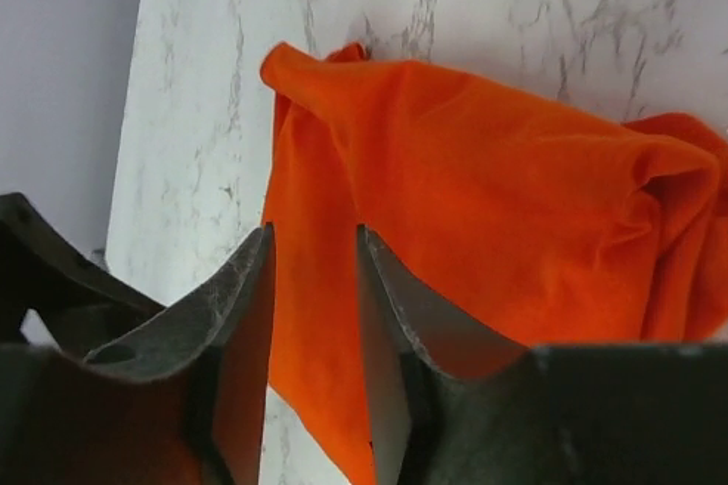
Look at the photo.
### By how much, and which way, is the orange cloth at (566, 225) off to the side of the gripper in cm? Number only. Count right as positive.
8

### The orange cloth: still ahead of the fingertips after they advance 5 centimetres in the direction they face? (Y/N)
N.

